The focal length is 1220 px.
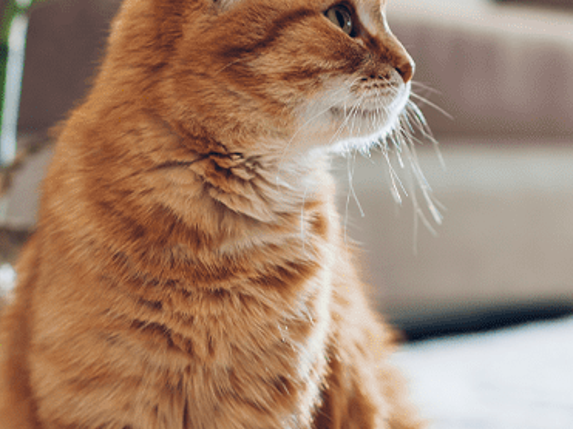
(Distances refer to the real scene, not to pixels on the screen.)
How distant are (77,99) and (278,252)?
35.9 inches

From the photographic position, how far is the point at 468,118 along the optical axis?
2071mm

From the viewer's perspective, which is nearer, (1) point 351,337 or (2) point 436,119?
(1) point 351,337

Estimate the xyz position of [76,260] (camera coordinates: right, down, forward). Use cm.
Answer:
(-12, 3, 71)

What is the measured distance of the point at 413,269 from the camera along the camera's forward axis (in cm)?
199

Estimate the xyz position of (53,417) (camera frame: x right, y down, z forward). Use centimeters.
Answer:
(-13, 12, 70)

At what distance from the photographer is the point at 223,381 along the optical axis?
2.26ft

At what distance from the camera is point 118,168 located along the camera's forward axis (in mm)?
713

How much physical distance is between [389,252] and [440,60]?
32cm

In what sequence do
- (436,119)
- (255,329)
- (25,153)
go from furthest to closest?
(436,119) → (25,153) → (255,329)

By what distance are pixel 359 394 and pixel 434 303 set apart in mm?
1333

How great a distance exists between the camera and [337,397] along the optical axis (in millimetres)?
731

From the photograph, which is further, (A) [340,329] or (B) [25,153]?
(B) [25,153]

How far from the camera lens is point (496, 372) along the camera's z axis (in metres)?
1.84

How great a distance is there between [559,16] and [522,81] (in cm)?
30

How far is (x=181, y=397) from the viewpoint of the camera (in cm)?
69

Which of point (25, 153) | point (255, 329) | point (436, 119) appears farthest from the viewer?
point (436, 119)

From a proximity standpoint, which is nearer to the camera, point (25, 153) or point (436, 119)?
point (25, 153)

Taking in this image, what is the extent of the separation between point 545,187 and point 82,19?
40.4 inches

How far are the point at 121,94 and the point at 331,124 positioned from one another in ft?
0.41

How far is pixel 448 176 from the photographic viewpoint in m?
2.04

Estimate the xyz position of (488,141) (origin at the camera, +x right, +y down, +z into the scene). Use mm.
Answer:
(360, -130, 2145)

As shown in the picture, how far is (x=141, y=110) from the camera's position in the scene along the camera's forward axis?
72cm
